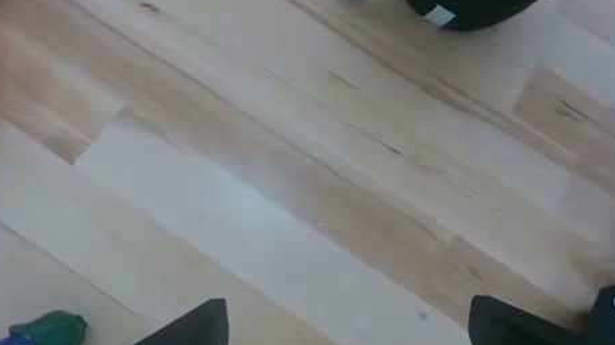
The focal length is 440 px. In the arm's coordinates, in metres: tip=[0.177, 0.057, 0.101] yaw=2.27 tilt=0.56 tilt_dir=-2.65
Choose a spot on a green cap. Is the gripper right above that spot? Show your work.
Green cap: at (56, 332)
Where the gripper would land: (298, 317)
Offset right in the picture ≈ -0.111 m
Offset up in the picture ≈ -0.008 m
Picture right, in the arm's axes = (cos(yaw), sin(yaw)) = (cos(2.27), sin(2.27)) = (-0.644, 0.765)
Picture up, in the arm's axes = (-sin(yaw), cos(yaw)) = (-0.765, -0.644)
Move = offset right × picture right + offset up × picture up = -0.111 × (-0.644, 0.765) + (-0.008) × (-0.765, -0.644) = (0.078, -0.080) m
New position = tip + move = (0.177, 0.057) + (0.078, -0.080) = (0.255, -0.023) m
Length of the move = √(0.078² + (-0.080)²) = 0.112 m
Lined up (within 0.02 m)? 0.112 ≥ 0.02, so no
